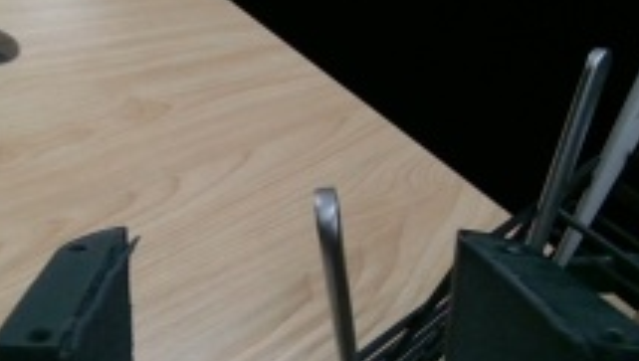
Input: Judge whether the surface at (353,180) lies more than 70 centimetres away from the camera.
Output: No.
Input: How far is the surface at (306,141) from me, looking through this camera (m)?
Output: It's 0.466 metres away.
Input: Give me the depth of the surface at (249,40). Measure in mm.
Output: Around 557 millimetres.
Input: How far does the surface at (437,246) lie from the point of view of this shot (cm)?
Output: The depth is 42.8 centimetres.
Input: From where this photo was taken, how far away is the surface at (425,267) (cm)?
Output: Depth: 40.7 centimetres.
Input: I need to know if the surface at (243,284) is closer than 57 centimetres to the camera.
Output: Yes.
